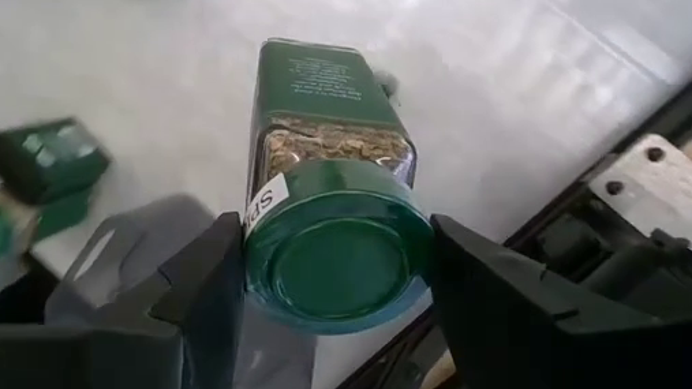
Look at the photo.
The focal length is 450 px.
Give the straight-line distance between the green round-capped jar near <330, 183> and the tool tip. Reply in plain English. The distance separating the green round-capped jar near <330, 183> from the fingertips is 24 millimeters.
